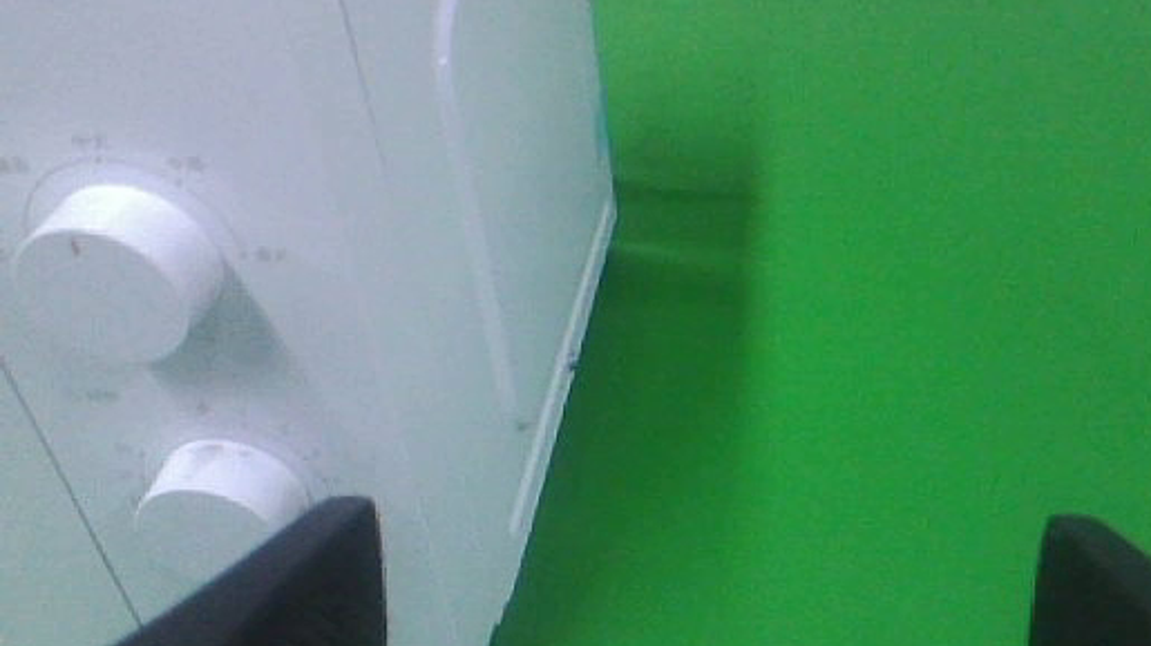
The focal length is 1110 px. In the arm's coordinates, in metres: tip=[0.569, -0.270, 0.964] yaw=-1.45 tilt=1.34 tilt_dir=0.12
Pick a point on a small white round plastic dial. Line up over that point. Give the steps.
Small white round plastic dial: at (220, 497)
Going straight down, the gripper lands: below the image
Gap right in the image ≈ -0.114 m
Gap up in the image ≈ 0.112 m
Image right, in the arm's axes = (cos(yaw), sin(yaw)) = (cos(-1.45), sin(-1.45)) = (0.121, -0.993)
Image up, in the arm's axes = (-sin(yaw), cos(yaw)) = (0.993, 0.121)
Move = gap right * image right + gap up * image up = -0.114 * (0.121, -0.993) + 0.112 * (0.993, 0.121) = (0.097, 0.127) m
Target = tip + move = (0.569, -0.270) + (0.097, 0.127) = (0.666, -0.143) m
Distance to move = sqrt(0.097^2 + 0.127^2) = 0.160 m
Lined up to begin with (within 0.02 m)? 0.160 >= 0.02, so no
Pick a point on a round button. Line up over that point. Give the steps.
Round button: at (117, 273)
Going straight down, the gripper lands: below the image
Gap right in the image ≈ -0.120 m
Gap up in the image ≈ 0.112 m
Image right, in the arm's axes = (cos(yaw), sin(yaw)) = (cos(-1.45), sin(-1.45)) = (0.121, -0.993)
Image up, in the arm's axes = (-sin(yaw), cos(yaw)) = (0.993, 0.121)
Move = gap right * image right + gap up * image up = -0.120 * (0.121, -0.993) + 0.112 * (0.993, 0.121) = (0.097, 0.133) m
Target = tip + move = (0.569, -0.270) + (0.097, 0.133) = (0.666, -0.137) m
Distance to move = sqrt(0.097^2 + 0.133^2) = 0.165 m
Lined up to begin with (within 0.02 m)? 0.165 >= 0.02, so no
